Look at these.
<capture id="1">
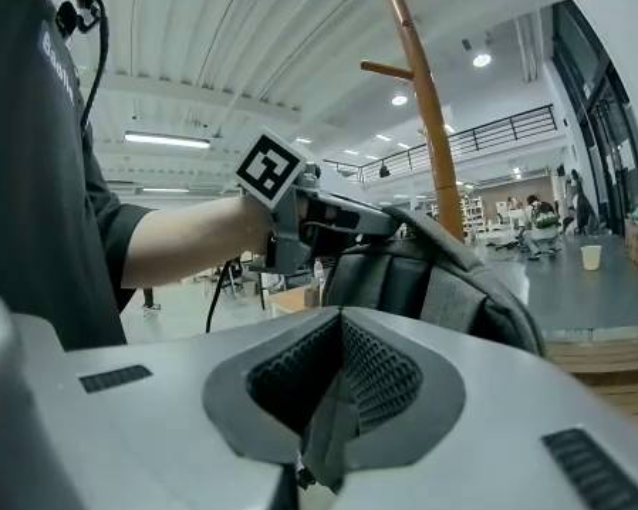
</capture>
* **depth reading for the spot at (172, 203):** 491 cm
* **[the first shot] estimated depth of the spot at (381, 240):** 20 cm
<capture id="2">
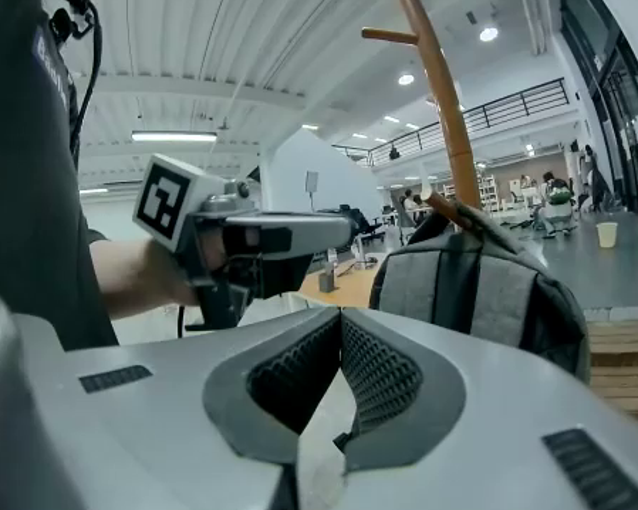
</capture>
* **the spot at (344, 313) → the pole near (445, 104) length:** 30 cm
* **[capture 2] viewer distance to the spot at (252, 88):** 206 cm
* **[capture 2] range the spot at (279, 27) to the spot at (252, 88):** 94 cm
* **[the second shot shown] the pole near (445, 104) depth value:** 21 cm
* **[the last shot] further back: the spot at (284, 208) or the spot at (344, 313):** the spot at (284, 208)
